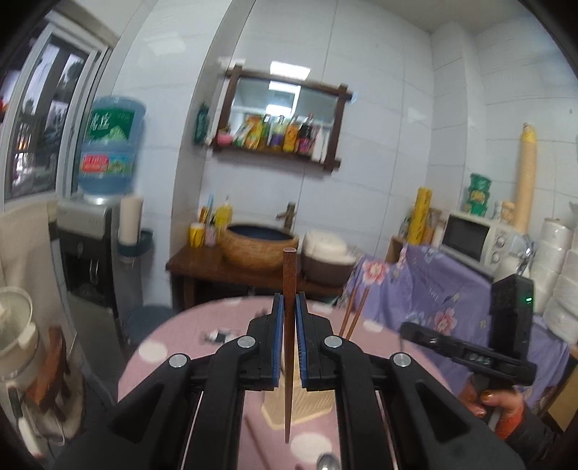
Find a brown wooden chopstick. Give the pixel, then the depth in mm. column 289, row 267, 107mm
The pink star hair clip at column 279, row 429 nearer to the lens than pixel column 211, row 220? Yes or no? not in frame
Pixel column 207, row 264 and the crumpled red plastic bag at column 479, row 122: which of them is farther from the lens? no crumpled red plastic bag visible
Between pixel column 328, row 79 and the microwave at column 473, row 238, what's the distance, in mm? 1241mm
If I drew a straight line from pixel column 309, row 122 to the pink dotted table at column 170, row 344, how long would it be, in mm? 1189mm
Given pixel column 379, row 186 and pixel column 151, row 270, return the one closer to the camera. pixel column 151, row 270
What's the distance from my viewpoint to pixel column 422, row 287, in mm? 1030mm
